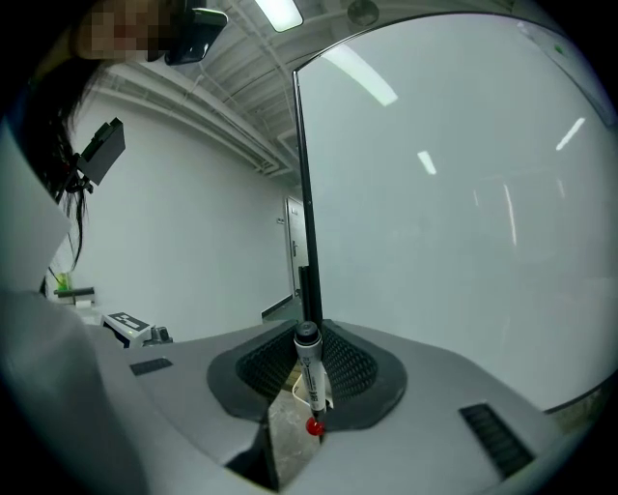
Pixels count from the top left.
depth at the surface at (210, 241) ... 4 ft
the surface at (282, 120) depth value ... 5 ft
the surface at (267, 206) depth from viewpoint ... 7 ft
